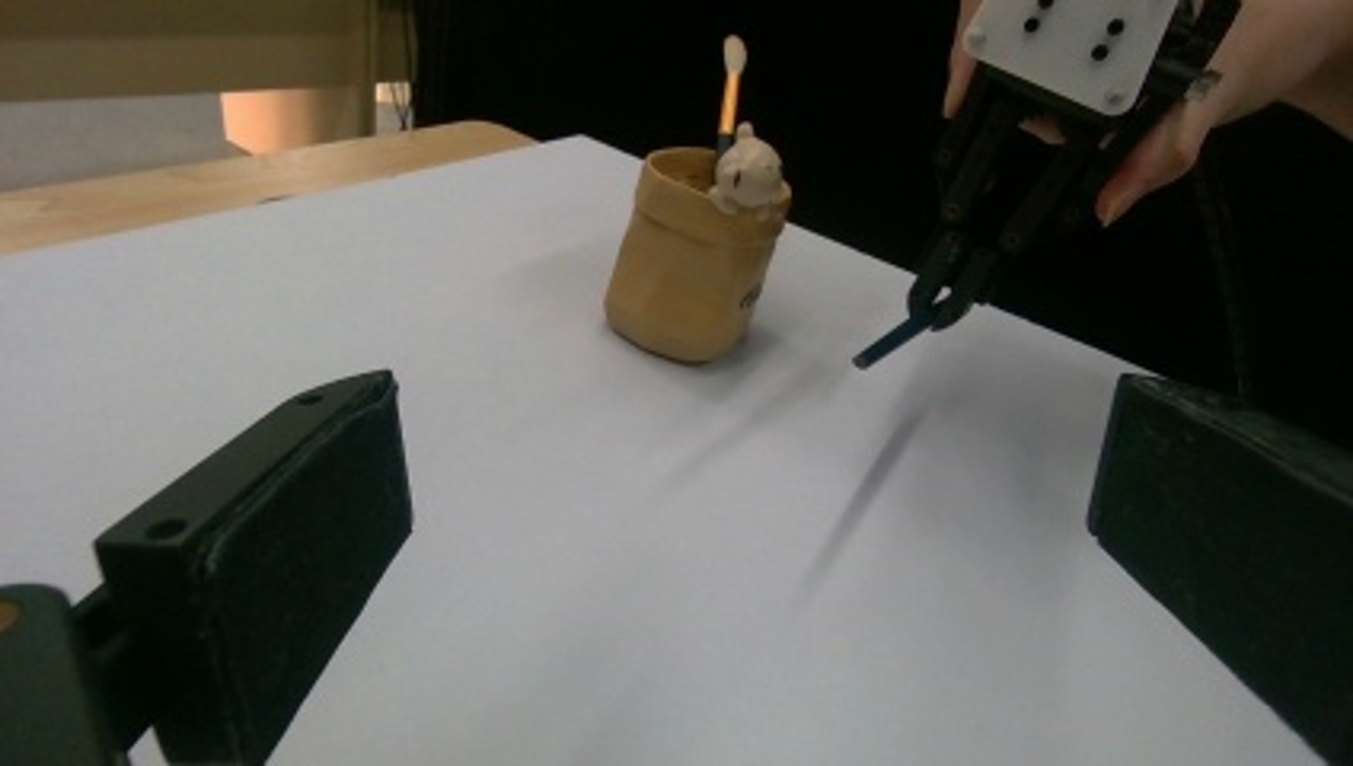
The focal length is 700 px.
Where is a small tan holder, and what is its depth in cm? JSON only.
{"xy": [694, 263], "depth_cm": 29.6}
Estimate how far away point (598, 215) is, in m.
0.441
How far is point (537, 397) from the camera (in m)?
0.278
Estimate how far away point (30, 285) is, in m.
0.260
